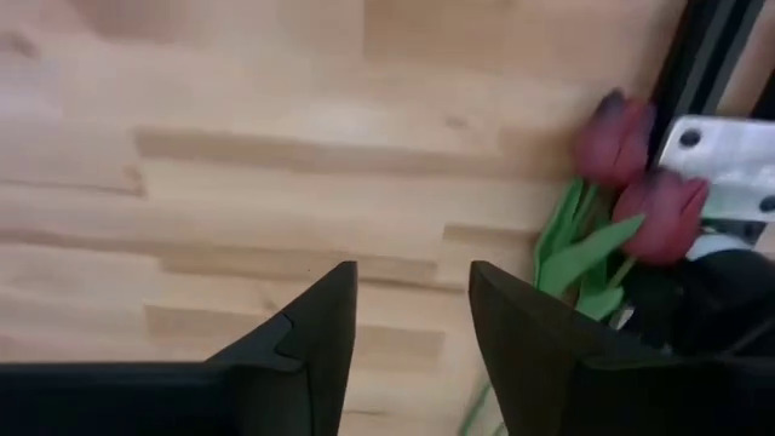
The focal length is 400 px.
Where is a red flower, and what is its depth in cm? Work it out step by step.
Pixel: (666, 198)
Opposite edges: (645, 262), (669, 171)
Apparent size = √((669 − 645)² + (262 − 171)²) = 94 px
Physical size ≈ 4.6 cm
Distance from the camera = focal length × physical size / apparent size = 400 × 4.6 / 94 = 19.6 cm
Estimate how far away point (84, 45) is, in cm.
20.0
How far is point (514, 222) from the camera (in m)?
0.24
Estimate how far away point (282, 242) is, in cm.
25.0
